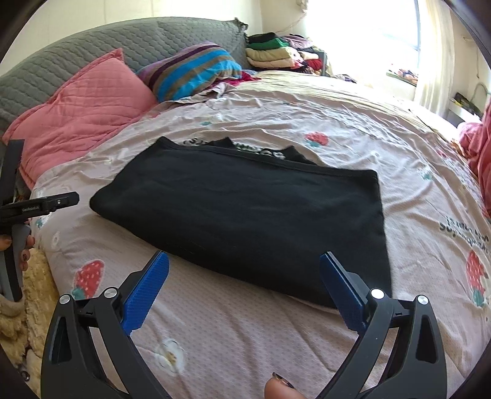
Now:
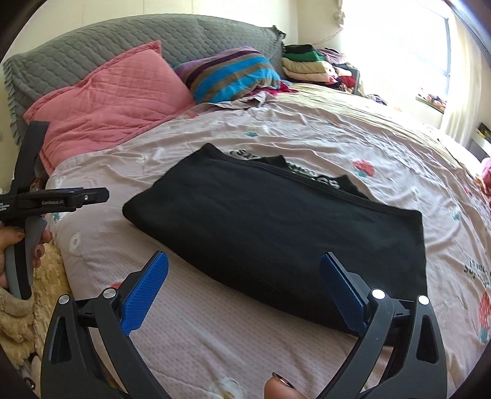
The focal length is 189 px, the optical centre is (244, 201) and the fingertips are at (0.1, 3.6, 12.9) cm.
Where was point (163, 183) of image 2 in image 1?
[121, 177]
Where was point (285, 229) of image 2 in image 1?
[221, 199]
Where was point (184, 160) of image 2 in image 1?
[141, 154]
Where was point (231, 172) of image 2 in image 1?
[179, 158]
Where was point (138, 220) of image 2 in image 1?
[102, 211]
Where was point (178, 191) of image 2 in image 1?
[132, 181]
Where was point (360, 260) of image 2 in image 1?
[300, 220]
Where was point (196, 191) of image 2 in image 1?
[147, 178]
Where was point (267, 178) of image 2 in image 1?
[211, 158]
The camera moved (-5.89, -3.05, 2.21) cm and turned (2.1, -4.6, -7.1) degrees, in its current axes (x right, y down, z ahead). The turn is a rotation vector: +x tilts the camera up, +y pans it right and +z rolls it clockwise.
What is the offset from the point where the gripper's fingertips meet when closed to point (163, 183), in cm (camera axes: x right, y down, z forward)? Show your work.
In image 1: (121, 177)
Lens distortion: too large to triangulate
Estimated depth ≈ 27.6 cm
Right of the camera ≈ -12.7 cm
Down from the camera ≈ -2.8 cm
Offset = (right, down, depth) - fingertips = (-12.7, -2.8, 27.6) - (0.1, 3.6, 12.9) = (-12.8, -6.4, 14.7) cm
Between the fingers? no
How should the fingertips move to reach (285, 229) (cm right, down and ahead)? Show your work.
In image 1: (221, 199)
Lens distortion: small
Without the rotation = (221, 199) rotated by (-2.1, 4.6, 7.1) degrees = (236, 204)
Shift in x = 236 - 285 = -49 px
Pixels from centre = 236 - 244 = -8 px
Depth = (focal length · move right - pixels from centre · move ahead) / shift = (189 · (-5.89) - (-8) · 2.21) / (-49) = (-1113.21 - (-17.68)) / (-49) = -1095.53 / (-49) = 22.4 cm
Right of the camera = (x - centre x) · depth / focal length = (285 - 244) · 22.4 / 189 = 4.9 cm
Down from the camera = (y - centre y) · depth / focal length = (229 - 201) · 22.4 / 189 = 3.3 cm
Offset = (right, down, depth) - fingertips = (4.9, 3.3, 22.4) - (0.1, 3.6, 12.9) = (4.8, -0.3, 9.5) cm
Between the fingers? no
